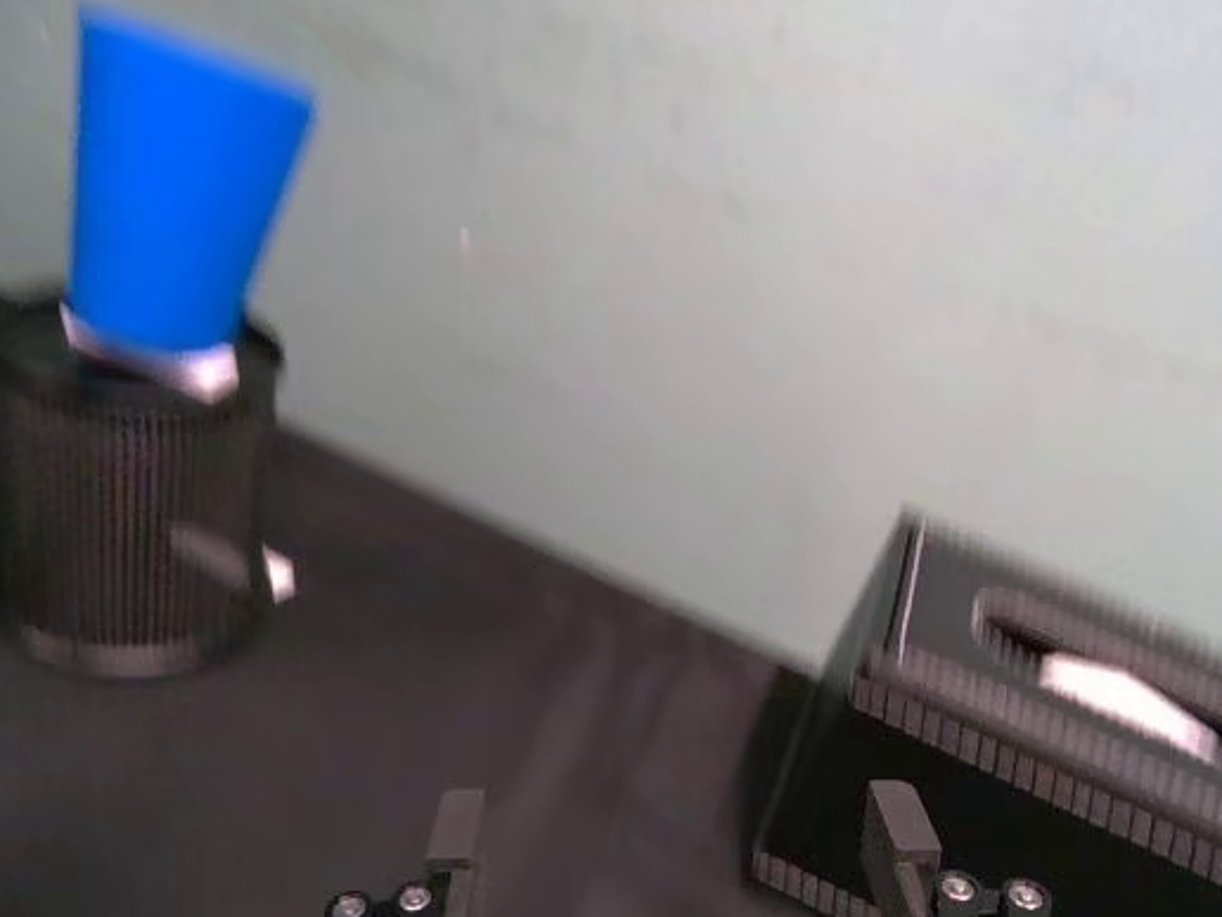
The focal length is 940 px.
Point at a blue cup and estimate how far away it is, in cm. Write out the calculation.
Location: (178, 193)
Opposite edges: (111, 360), (201, 45)
Apparent span = sqrt((201 - 111)^2 + (360 - 45)^2) = 328 px
Actual span: about 8.9 cm
Depth = focal length * actual span / apparent span = 940 * 8.9 / 328 = 25.5 cm
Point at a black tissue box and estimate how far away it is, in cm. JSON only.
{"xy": [1083, 749], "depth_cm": 25.2}
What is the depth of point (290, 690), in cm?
31.3
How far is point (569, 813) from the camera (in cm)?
30.3
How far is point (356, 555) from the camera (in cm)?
39.2
